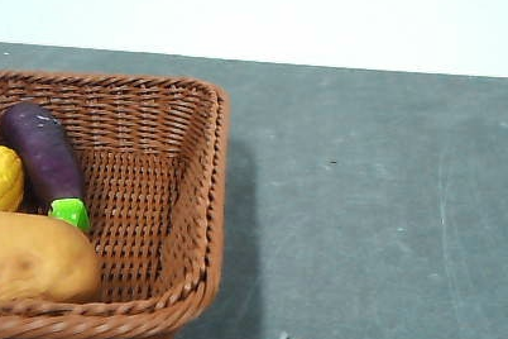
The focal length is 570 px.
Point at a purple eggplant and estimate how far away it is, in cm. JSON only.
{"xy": [32, 132], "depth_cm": 37.4}
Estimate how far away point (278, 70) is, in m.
0.693
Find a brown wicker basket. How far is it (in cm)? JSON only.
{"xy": [147, 135], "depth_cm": 44.9}
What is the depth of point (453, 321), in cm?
33.0
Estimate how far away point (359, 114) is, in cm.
59.1
